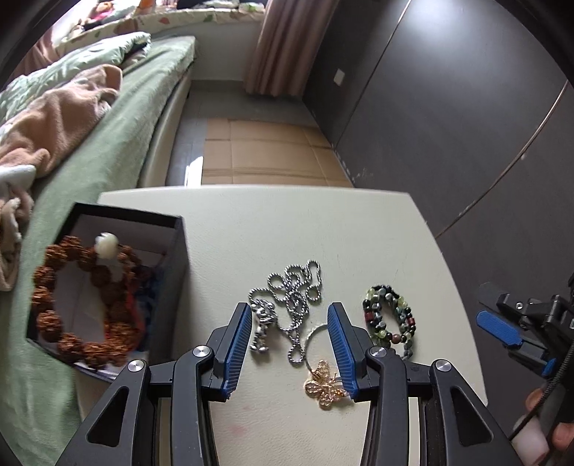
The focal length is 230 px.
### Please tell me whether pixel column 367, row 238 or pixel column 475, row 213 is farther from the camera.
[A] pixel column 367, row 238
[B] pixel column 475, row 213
[B] pixel column 475, row 213

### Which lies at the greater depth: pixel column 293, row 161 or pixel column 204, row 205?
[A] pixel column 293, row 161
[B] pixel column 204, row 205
[A] pixel column 293, row 161

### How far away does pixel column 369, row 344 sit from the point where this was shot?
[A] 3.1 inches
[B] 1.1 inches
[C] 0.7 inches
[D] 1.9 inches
[A] 3.1 inches

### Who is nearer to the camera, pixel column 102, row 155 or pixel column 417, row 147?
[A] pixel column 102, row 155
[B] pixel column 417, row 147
[A] pixel column 102, row 155

